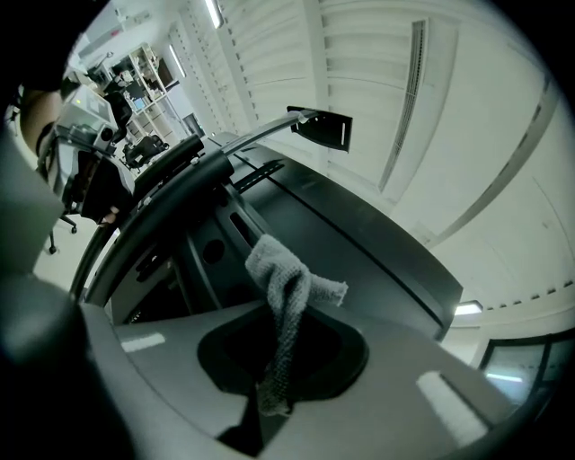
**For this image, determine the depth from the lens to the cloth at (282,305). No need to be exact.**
Seen from the camera, the cloth at (282,305) lies at a depth of 8 cm.

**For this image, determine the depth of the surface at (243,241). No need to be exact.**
Seen from the camera, the surface at (243,241) lies at a depth of 15 cm.

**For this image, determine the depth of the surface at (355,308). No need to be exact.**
Seen from the camera, the surface at (355,308) lies at a depth of 16 cm.

